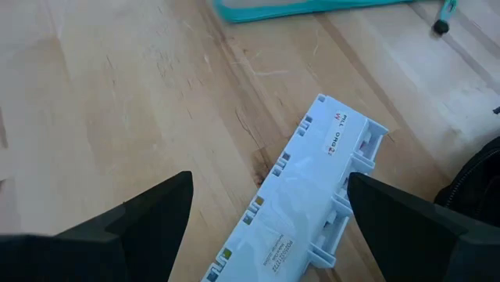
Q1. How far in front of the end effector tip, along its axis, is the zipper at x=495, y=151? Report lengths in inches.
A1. 2.3

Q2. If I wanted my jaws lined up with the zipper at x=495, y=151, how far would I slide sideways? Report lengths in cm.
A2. 15.3 right

